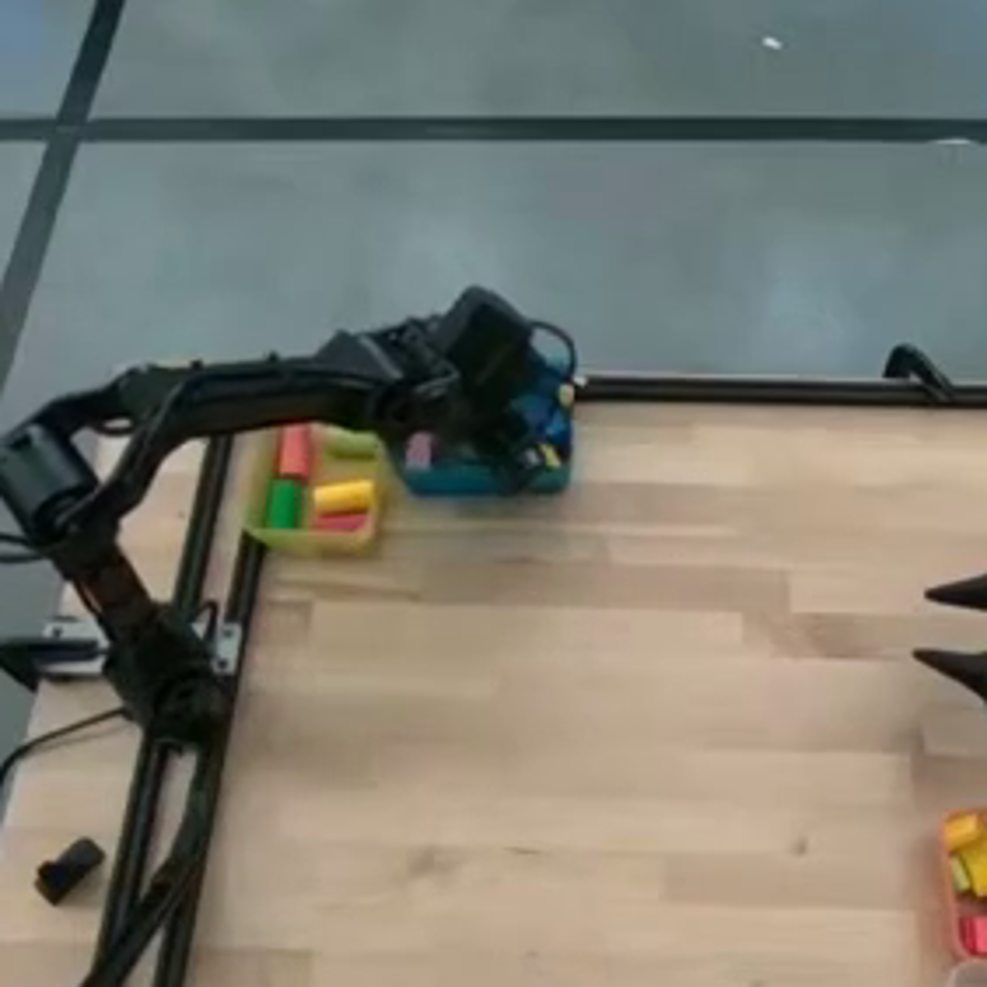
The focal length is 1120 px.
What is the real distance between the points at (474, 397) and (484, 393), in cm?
1.5
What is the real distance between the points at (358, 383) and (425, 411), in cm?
6.7
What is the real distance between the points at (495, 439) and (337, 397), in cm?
22.3
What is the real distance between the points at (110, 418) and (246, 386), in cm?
9.1
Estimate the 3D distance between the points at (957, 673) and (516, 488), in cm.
42.5
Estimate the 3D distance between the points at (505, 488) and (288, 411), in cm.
26.2
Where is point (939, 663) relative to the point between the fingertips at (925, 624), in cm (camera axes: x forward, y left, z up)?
-3.1, -0.5, -3.2
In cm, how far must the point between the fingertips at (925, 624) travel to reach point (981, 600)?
5.5
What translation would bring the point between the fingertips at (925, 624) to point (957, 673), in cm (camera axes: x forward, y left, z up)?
-3.3, -1.9, -4.0
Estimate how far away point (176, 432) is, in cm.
72.8
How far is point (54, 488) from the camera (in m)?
0.692
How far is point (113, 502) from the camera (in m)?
0.710
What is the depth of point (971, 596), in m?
0.991
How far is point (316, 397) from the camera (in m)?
0.806
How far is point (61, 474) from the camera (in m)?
0.699
